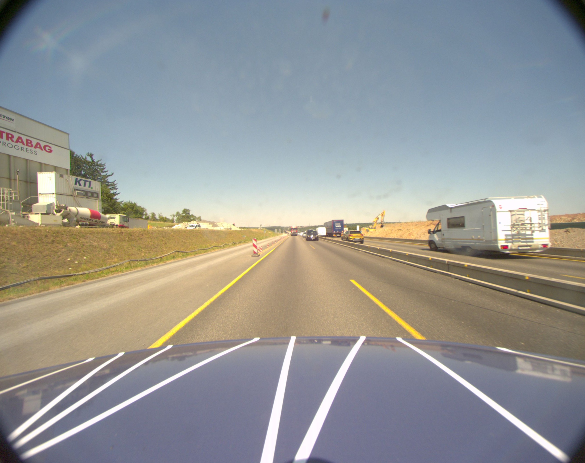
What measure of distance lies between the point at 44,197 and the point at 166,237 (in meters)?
22.1

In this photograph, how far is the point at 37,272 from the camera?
9093mm

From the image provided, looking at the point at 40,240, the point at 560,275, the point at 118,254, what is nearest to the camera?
the point at 560,275

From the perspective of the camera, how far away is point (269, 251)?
1748cm

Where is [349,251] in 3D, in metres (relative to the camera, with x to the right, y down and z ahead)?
(4.35, 1.35, 15.93)

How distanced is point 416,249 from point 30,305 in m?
19.9

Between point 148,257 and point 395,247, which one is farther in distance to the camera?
point 395,247

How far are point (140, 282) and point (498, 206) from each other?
1513cm

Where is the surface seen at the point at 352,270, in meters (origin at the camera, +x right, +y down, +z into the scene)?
(2.41, 1.50, 8.37)

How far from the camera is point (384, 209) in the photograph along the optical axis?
63483 mm

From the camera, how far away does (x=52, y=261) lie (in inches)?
399

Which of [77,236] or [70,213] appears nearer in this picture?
[77,236]

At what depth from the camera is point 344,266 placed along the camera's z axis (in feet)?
30.7

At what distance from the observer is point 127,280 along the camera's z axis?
319 inches

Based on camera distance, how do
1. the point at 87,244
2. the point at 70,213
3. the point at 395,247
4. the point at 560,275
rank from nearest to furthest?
the point at 560,275, the point at 87,244, the point at 395,247, the point at 70,213

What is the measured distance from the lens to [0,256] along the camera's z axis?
8.85m

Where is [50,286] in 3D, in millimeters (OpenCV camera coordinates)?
(-9166, 1997, 7758)

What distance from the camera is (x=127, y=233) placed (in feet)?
55.7

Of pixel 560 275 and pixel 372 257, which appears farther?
pixel 372 257

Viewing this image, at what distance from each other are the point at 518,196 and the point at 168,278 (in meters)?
14.7

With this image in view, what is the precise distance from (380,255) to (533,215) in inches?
239

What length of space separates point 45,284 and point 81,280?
76.5 inches

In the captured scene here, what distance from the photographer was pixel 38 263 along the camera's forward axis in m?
9.53
